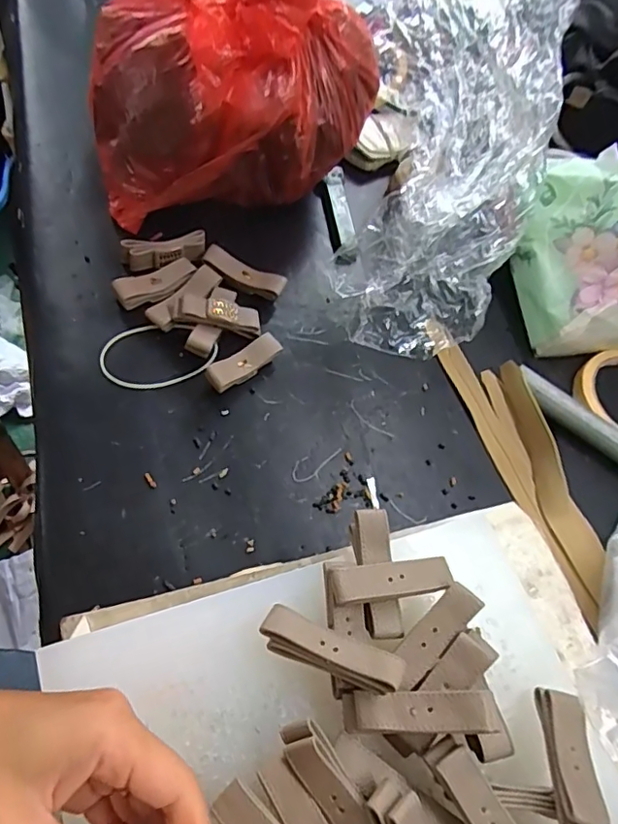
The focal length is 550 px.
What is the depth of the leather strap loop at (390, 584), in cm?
27.7
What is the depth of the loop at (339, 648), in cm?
26.0
